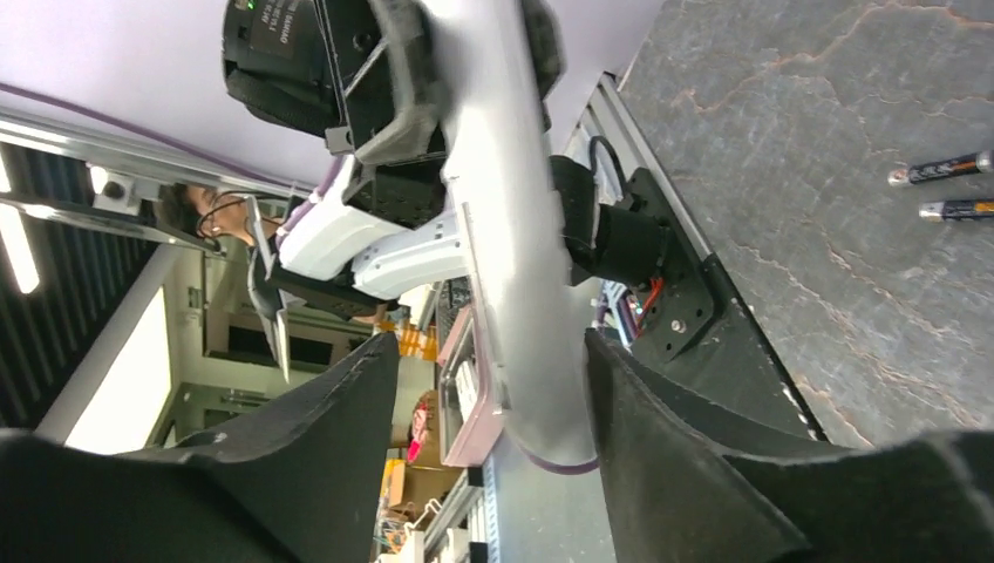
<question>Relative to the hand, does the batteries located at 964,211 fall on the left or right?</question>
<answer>right</answer>
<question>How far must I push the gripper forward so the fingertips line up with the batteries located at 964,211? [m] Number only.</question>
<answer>0.083</answer>
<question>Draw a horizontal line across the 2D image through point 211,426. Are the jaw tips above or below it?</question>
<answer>above</answer>
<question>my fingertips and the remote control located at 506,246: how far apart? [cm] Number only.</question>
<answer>3.9</answer>
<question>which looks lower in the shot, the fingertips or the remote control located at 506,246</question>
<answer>the fingertips</answer>
